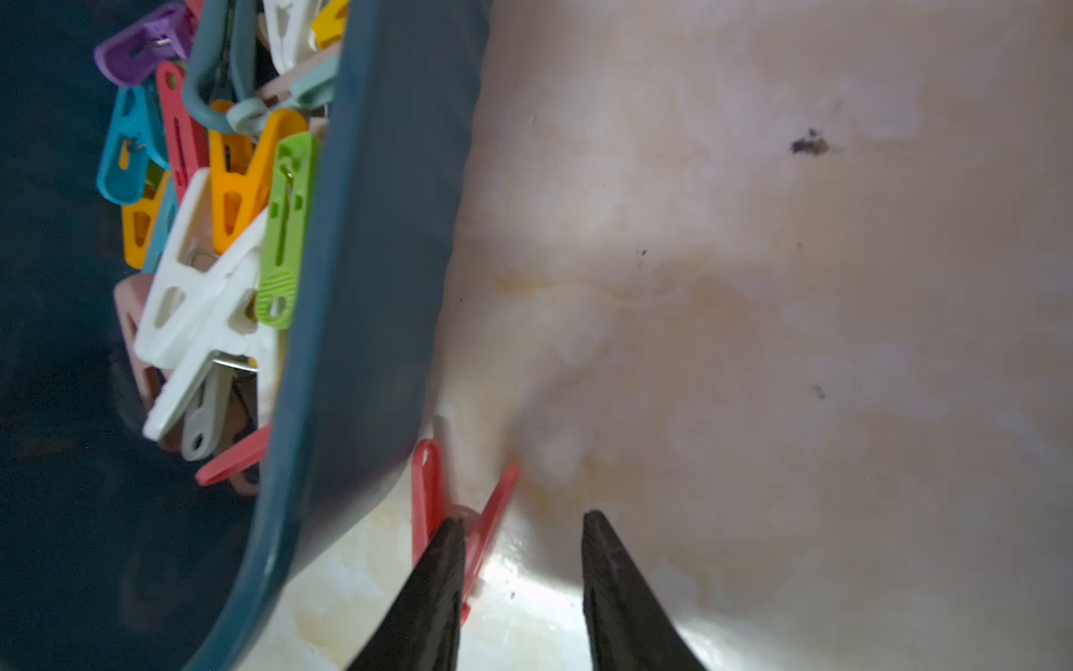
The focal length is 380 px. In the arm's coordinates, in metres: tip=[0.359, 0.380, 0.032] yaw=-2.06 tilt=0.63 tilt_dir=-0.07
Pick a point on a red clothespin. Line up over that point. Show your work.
Red clothespin: pixel (433, 506)
Going straight down, the gripper lands at: (546, 517)
Offset right in the image ≈ -0.035 m
Offset up in the image ≈ 0.002 m
Image right, in the arm's axes = (cos(yaw), sin(yaw)) = (cos(-2.06), sin(-2.06)) = (-0.470, -0.883)
Image up, in the arm's axes = (-sin(yaw), cos(yaw)) = (0.883, -0.470)
Move = offset right × image right + offset up × image up = -0.035 × (-0.470, -0.883) + 0.002 × (0.883, -0.470) = (0.018, 0.030) m
Goal = tip + move = (0.359, 0.380) + (0.018, 0.030) = (0.377, 0.410) m
Length of the move = √(0.018² + 0.030²) = 0.035 m
Lined up already (within 0.02 m)? 0.035 ≥ 0.02, so no
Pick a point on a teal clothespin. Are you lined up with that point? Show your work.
Teal clothespin: pixel (136, 145)
Going straight down, the gripper lands at: (546, 517)
Offset right in the image ≈ -0.147 m
Offset up in the image ≈ 0.116 m
Image right, in the arm's axes = (cos(yaw), sin(yaw)) = (cos(-2.06), sin(-2.06)) = (-0.470, -0.883)
Image up, in the arm's axes = (-sin(yaw), cos(yaw)) = (0.883, -0.470)
Move = offset right × image right + offset up × image up = -0.147 × (-0.470, -0.883) + 0.116 × (0.883, -0.470) = (0.172, 0.075) m
Goal = tip + move = (0.359, 0.380) + (0.172, 0.075) = (0.531, 0.455) m
Length of the move = √(0.172² + 0.075²) = 0.188 m
Lined up (within 0.02 m)? 0.188 ≥ 0.02, so no
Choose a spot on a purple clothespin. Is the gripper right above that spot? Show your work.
Purple clothespin: pixel (158, 40)
Going straight down, the gripper lands at: (546, 517)
Offset right in the image ≈ -0.134 m
Offset up in the image ≈ 0.150 m
Image right, in the arm's axes = (cos(yaw), sin(yaw)) = (cos(-2.06), sin(-2.06)) = (-0.470, -0.883)
Image up, in the arm's axes = (-sin(yaw), cos(yaw)) = (0.883, -0.470)
Move = offset right × image right + offset up × image up = -0.134 × (-0.470, -0.883) + 0.150 × (0.883, -0.470) = (0.195, 0.048) m
Goal = tip + move = (0.359, 0.380) + (0.195, 0.048) = (0.554, 0.428) m
Length of the move = √(0.195² + 0.048²) = 0.201 m
Lined up (within 0.02 m)? 0.201 ≥ 0.02, so no
